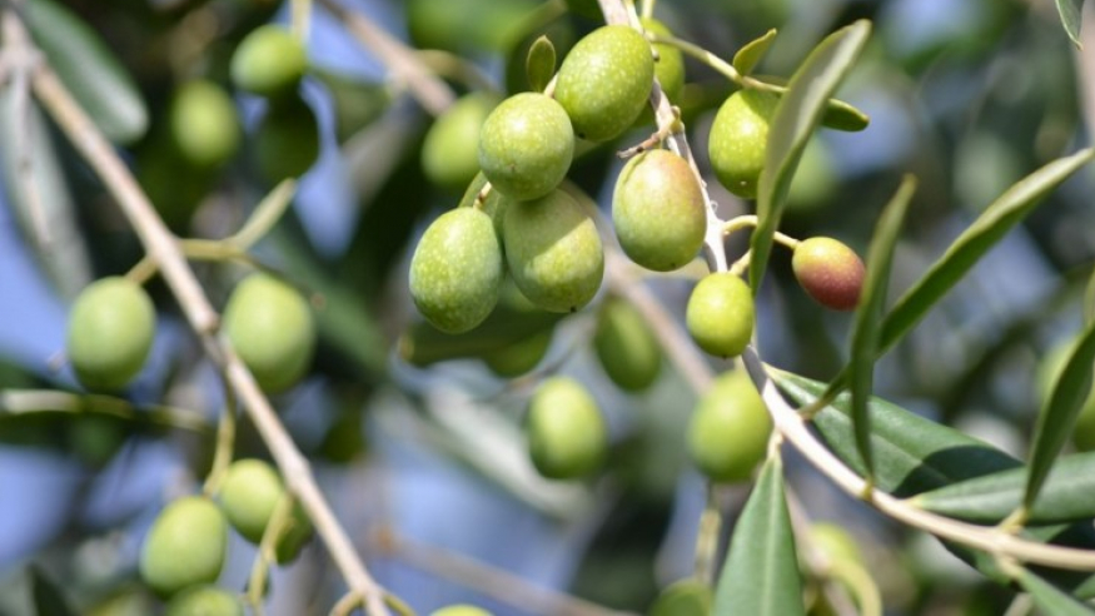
Prompt: How long would a straight line from the green olive at [553, 252] to the narrow green leaf at [874, 314] be? A rough figure will do.
Response: 59 millimeters

Prompt: What width must the gripper clear to close on the green olive at [553, 252]? A rough figure will do.
Response: 16 millimeters

Prompt: What's the physical length of the narrow green leaf at [874, 314]? A rough figure will do.
Response: 47 millimeters

